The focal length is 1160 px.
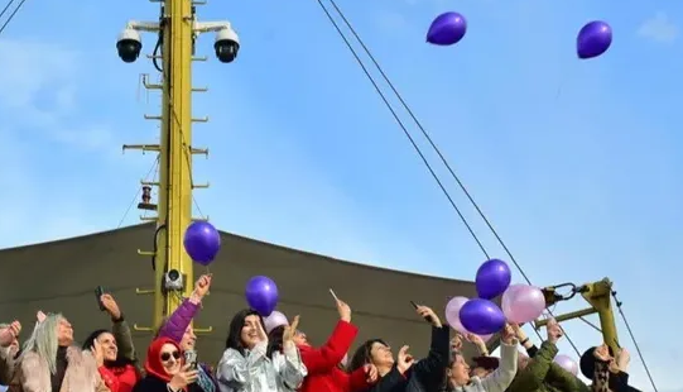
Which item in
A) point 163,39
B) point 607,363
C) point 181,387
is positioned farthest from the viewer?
point 163,39

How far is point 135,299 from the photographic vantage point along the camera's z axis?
13.7 m

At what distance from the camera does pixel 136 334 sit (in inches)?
532

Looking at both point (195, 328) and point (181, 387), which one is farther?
point (195, 328)

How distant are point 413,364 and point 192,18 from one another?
6.67 m

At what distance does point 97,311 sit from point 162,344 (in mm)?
6924

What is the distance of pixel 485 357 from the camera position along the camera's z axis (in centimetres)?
820

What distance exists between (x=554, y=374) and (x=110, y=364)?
3139 millimetres

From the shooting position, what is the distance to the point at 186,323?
291 inches

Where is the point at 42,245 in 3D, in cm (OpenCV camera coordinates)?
(-328, 55, 1256)

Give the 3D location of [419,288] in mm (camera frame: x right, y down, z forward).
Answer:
(932, 1117, 14105)

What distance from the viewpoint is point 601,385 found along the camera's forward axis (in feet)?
27.7

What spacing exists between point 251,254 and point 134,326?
156 cm

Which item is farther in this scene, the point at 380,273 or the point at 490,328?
the point at 380,273

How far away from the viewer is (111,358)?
7411 mm

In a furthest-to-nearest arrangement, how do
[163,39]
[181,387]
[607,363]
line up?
1. [163,39]
2. [607,363]
3. [181,387]

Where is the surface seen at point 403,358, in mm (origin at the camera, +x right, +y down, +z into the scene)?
(442, 1171, 8446)

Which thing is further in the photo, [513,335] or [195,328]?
[195,328]

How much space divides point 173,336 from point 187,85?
602 cm

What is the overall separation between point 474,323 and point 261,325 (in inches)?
62.2

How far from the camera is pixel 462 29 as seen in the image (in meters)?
11.0

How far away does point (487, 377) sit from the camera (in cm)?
785

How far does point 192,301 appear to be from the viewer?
7.37 m
